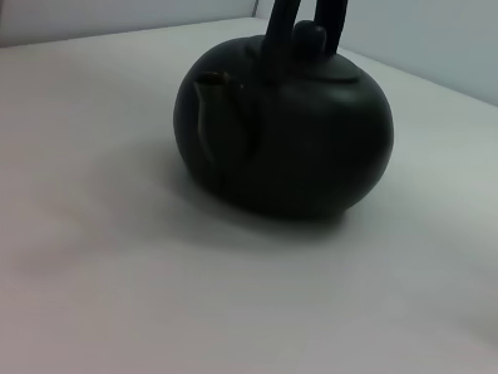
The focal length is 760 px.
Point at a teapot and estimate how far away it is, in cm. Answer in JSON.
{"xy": [284, 126], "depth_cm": 40.7}
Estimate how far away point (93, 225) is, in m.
0.386
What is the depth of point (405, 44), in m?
0.877
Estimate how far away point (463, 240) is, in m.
0.485
